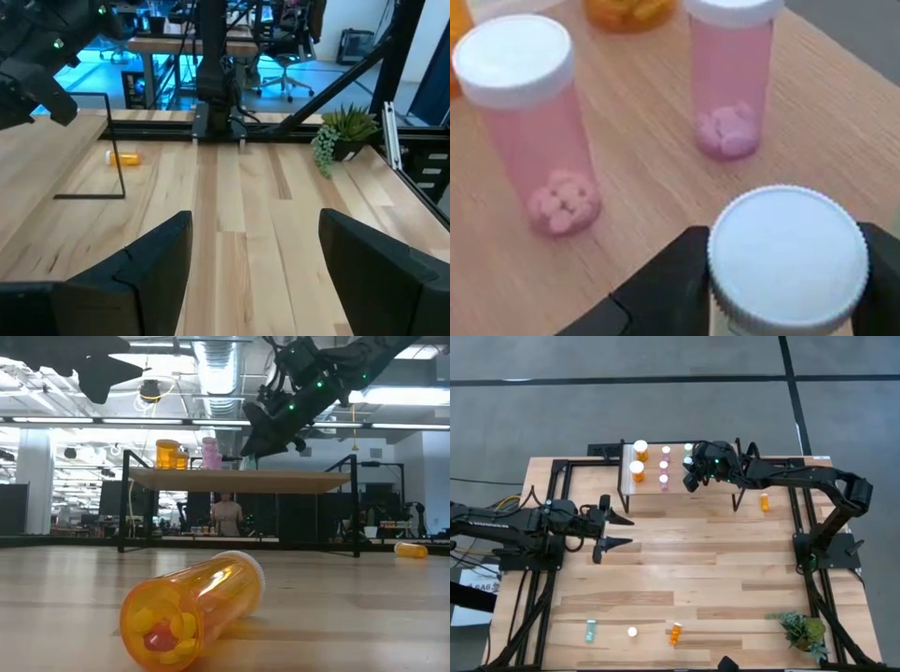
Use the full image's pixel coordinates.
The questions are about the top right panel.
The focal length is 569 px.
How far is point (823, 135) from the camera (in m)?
0.194
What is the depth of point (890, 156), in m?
0.188
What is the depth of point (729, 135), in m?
0.177
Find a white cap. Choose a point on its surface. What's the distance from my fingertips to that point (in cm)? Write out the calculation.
Where the fingertips would meet: pixel (777, 250), depth ≈ 10.9 cm
White cap: pixel (789, 256), depth ≈ 9.0 cm
Forward = object depth - fingertip depth = 9.0 - 10.9 = -1.9 cm
Right of the fingertips ≈ 0.0 cm
Down from the fingertips ≈ -0.2 cm
Total distance = sqrt(forward^2 + right^2 + down^2) = sqrt((-1.9)^2 + 0.0^2 + (-0.2)^2) = 1.9 cm
